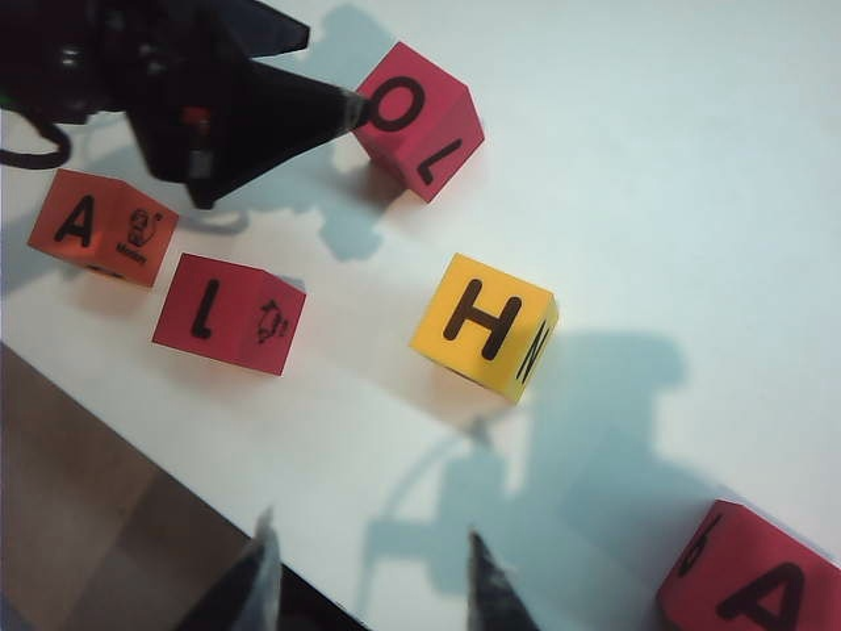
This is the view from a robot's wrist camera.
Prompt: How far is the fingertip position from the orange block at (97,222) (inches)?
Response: About 12.4 inches from the orange block at (97,222).

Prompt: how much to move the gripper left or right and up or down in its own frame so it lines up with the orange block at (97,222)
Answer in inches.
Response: Move 7.2 inches left and 2.1 inches down.

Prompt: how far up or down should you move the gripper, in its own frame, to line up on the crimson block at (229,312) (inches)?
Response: It's 3.0 inches down in the gripper's frame.

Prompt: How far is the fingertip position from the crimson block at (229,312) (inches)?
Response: About 9.1 inches from the crimson block at (229,312).

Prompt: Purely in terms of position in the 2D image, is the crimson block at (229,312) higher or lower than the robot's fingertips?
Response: In the 2D image, the crimson block at (229,312) appears higher than the robot's fingertips.

